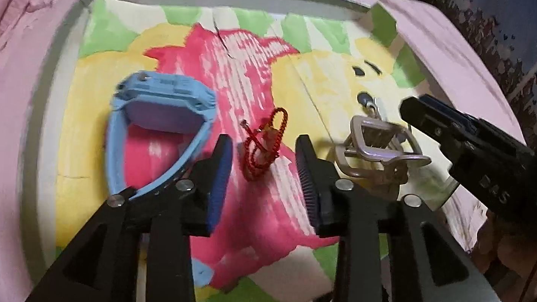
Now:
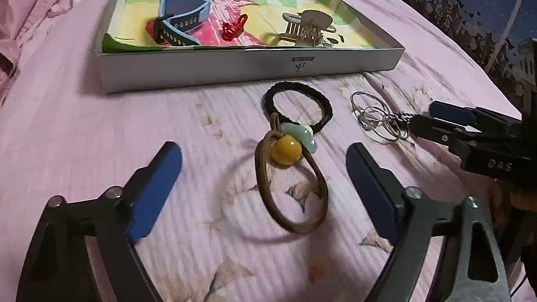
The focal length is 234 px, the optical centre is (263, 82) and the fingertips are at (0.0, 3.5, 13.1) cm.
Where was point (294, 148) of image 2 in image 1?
out of view
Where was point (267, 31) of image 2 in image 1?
[317, 134]
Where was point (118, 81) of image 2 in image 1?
out of view
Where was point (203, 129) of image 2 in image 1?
out of view
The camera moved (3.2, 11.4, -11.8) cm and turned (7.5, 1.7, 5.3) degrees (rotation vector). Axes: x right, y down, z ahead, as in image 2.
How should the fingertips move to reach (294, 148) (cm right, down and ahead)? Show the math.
Same point in image 1: out of view, so can't triangulate
Depth by eye ≈ 12.3 cm
Right of the camera = (x - centre x) * depth / focal length = (294 - 263) * 12.3 / 234 = 1.6 cm
Down from the camera = (y - centre y) * depth / focal length = (148 - 82) * 12.3 / 234 = 3.5 cm
From the fingertips = (right, down, depth) - fingertips = (1.6, 3.5, 12.3) - (0.0, 3.5, 13.1) = (1.6, 0.0, -0.8) cm
Between the fingers? yes
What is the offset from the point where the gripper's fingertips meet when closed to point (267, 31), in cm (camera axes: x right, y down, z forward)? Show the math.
Same point in image 1: (317, 134)
Lens distortion: small
Without the rotation = (317, 134) rotated by (-7.5, -1.7, -5.3) degrees = (318, 162)
Disparity in y = 162 - 31 = 131 px
Pixels from centre = 162 - 82 = 80 px
Depth = (focal length * move down - pixels from centre * move ahead) / disparity = (234 * 11.4 - 80 * (-11.8)) / 131 = (2667.6 - (-944)) / 131 = 3611.6 / 131 = 27.6 cm
Right of the camera ≈ 0.4 cm
Down from the camera ≈ -6.2 cm
From the fingertips = (right, down, depth) - fingertips = (0.4, -6.2, 27.6) - (0.0, 3.5, 13.1) = (0.4, -9.7, 14.5) cm
Between the fingers? no
